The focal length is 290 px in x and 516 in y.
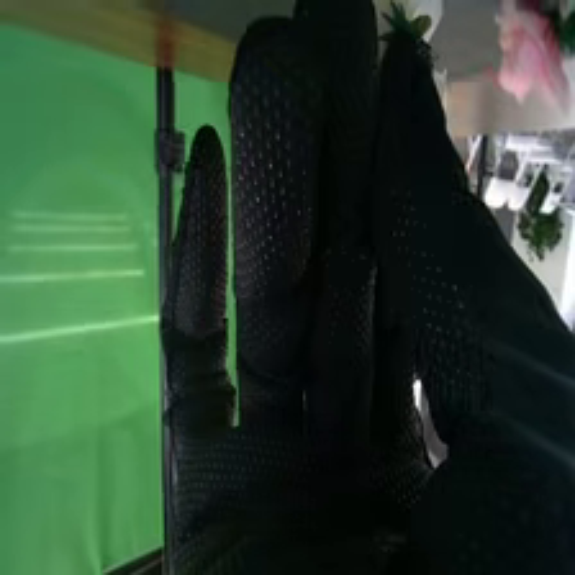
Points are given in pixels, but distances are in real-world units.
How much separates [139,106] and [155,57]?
34.17 inches

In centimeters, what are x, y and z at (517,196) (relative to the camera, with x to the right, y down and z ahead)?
(244.2, -54.1, 309.4)

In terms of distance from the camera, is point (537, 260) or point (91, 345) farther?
point (537, 260)

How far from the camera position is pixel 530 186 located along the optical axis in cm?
323.4

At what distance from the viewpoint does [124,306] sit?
110.5cm

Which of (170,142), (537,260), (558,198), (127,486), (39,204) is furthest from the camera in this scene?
(537,260)

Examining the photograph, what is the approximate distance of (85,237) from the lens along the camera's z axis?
1.015m

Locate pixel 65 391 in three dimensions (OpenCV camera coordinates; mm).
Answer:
(-813, 215, 1039)

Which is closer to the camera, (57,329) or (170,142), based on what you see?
(170,142)

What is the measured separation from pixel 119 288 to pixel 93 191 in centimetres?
21.3

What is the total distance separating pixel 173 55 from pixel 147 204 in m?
0.906

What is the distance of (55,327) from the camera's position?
1.000 m

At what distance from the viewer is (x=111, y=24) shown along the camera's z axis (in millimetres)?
246

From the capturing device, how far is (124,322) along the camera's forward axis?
3.644ft

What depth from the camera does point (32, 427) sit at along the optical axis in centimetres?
100.4

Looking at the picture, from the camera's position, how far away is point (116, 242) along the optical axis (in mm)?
1064

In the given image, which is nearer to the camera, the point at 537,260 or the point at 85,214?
the point at 85,214

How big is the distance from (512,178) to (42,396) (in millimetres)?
3602

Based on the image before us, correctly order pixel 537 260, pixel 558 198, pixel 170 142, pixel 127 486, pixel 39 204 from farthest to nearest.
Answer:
pixel 537 260 > pixel 558 198 > pixel 127 486 > pixel 39 204 > pixel 170 142

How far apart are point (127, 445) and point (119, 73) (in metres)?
0.804

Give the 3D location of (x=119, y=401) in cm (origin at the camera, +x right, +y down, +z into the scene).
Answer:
(-67.6, 25.8, 113.8)

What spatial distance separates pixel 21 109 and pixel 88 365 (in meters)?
0.513

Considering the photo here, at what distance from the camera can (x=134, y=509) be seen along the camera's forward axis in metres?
1.219
